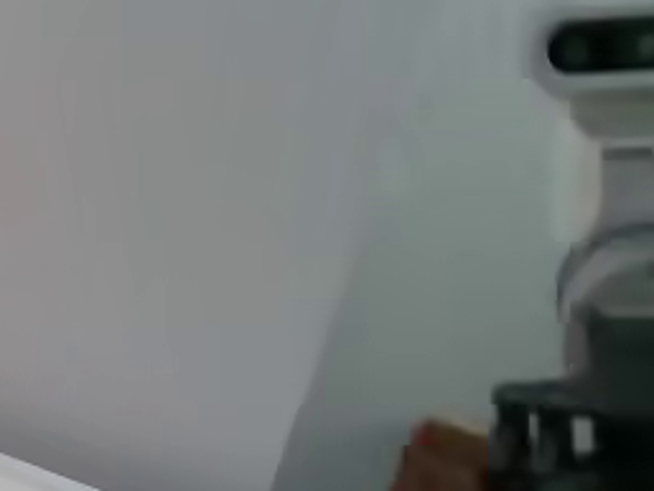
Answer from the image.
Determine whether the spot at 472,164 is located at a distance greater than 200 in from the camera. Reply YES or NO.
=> NO.
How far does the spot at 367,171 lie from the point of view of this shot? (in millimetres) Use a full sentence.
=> The spot at 367,171 is at a depth of 837 mm.
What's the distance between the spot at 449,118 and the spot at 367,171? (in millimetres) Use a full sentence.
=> The vector from the spot at 449,118 to the spot at 367,171 has a length of 1725 mm.
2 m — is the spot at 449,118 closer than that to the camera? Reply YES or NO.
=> NO.
